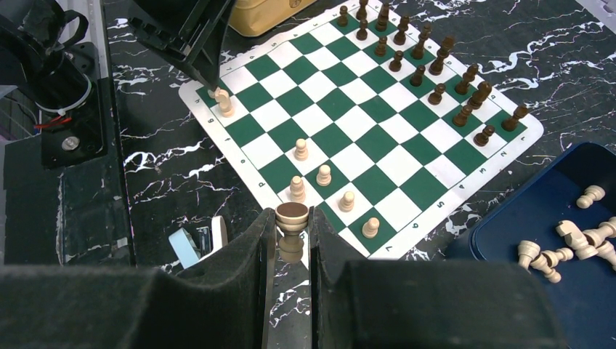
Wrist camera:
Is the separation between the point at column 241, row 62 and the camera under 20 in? Yep
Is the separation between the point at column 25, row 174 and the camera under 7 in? Nope
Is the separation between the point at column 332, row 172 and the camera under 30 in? Yep
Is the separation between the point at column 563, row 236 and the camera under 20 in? Yep
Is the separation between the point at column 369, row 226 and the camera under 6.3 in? Nope
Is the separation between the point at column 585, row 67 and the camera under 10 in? Nope
